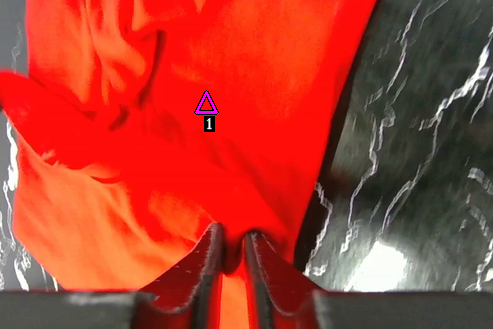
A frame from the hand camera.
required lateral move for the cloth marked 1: Left.
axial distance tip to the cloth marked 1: 0.07 metres.
